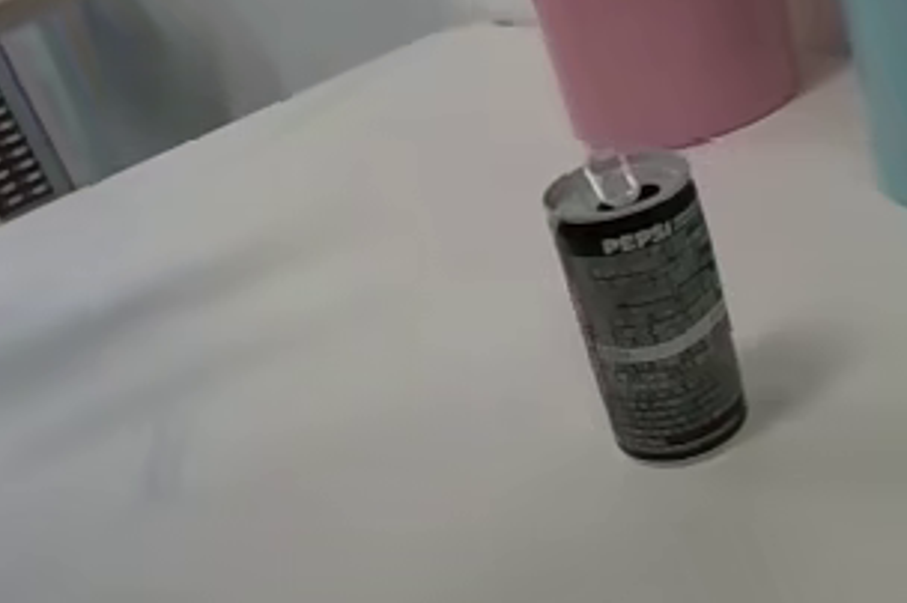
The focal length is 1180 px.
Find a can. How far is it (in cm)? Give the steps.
Position in the image: (636, 255)
Endpoints: (609, 160), (697, 455)
Apparent span = sqrt((697 - 609)**2 + (455 - 160)**2) = 308 px
True span ~ 10.9 cm
Depth = focal length * true span / apparent span = 1180 * 10.9 / 308 = 41.8 cm
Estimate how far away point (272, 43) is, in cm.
157.6
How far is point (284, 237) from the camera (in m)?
0.752
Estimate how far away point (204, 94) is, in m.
1.942
